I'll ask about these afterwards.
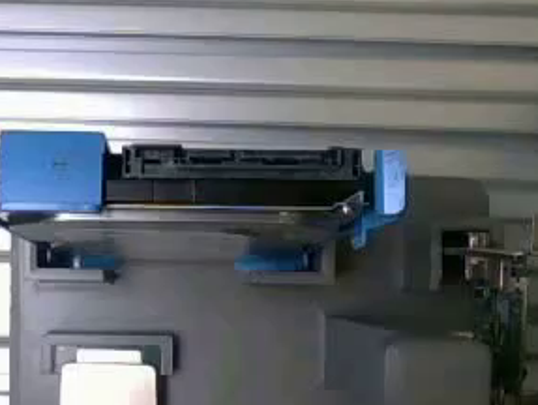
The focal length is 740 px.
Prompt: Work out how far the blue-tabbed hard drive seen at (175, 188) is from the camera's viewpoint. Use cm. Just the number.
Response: 18.7

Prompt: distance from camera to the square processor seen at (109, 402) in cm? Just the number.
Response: 30.7

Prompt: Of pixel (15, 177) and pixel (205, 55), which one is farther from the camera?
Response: pixel (205, 55)

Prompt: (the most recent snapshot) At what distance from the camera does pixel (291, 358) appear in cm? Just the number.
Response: 33.1

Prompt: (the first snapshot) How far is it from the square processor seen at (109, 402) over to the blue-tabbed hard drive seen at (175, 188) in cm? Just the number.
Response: 15.6

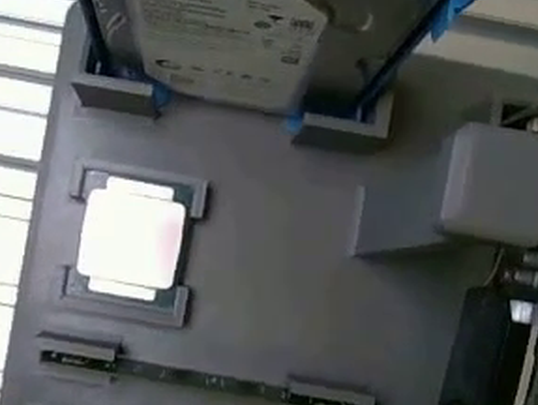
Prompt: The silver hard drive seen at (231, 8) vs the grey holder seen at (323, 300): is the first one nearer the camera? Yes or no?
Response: Yes.

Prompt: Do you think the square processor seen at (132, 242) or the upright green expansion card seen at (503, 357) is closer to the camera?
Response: upright green expansion card

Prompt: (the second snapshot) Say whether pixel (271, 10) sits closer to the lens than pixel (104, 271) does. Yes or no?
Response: Yes.

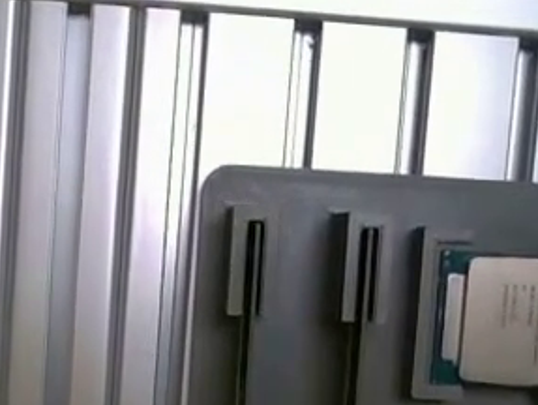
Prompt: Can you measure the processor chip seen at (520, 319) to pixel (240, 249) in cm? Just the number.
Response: 9.6

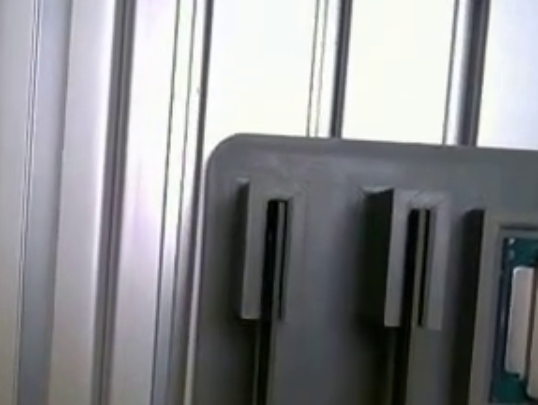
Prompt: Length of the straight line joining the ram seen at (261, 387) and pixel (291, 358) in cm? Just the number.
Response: 1.2

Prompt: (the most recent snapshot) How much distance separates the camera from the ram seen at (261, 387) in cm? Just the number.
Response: 20.5

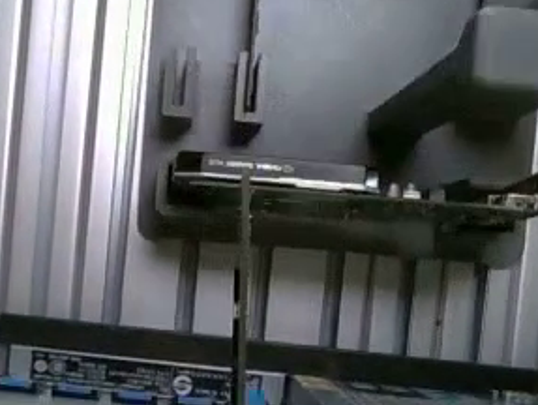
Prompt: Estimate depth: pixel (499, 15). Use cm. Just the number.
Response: 27.6

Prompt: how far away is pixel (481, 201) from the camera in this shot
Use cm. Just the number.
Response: 33.5

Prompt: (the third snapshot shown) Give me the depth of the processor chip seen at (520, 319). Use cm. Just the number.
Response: 25.0

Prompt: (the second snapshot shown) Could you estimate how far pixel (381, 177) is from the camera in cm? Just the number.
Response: 33.7

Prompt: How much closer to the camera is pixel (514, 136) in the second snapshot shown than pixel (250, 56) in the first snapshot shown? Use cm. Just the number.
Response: 15.4

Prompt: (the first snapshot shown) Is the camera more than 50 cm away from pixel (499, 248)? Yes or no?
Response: No.

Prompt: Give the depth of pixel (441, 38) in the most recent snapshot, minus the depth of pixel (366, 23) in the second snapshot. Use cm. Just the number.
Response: 18.9

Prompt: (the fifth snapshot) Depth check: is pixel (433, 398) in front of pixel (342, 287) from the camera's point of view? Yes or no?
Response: Yes.

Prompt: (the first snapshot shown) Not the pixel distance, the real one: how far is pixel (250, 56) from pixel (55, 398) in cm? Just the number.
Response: 18.0

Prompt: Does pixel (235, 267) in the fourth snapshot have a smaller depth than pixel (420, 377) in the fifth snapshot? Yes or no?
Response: Yes.

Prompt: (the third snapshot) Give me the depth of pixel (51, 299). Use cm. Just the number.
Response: 25.3

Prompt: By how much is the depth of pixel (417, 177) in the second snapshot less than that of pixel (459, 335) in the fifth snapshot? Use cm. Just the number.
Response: 16.8

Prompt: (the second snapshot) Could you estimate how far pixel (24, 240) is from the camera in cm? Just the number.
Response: 31.7

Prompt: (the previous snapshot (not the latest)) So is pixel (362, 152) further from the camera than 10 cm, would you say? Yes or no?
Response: Yes.

